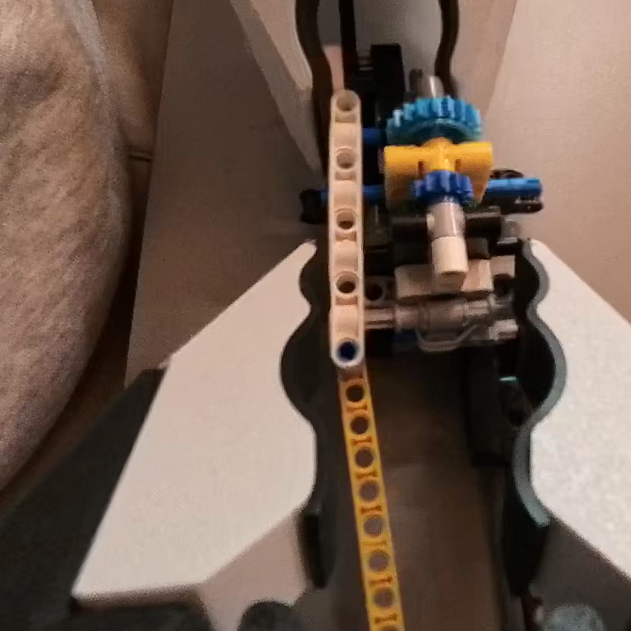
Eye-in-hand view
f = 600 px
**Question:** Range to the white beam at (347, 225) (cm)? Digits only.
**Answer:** 14.6

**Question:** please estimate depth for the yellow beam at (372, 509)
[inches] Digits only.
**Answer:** 5.4

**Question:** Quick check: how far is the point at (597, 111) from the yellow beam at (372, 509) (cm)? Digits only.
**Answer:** 14.8

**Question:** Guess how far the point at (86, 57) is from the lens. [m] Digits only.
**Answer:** 0.166

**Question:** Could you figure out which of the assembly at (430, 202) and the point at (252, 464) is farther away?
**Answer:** assembly at (430, 202)

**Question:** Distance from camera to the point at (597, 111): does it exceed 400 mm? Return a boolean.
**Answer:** False

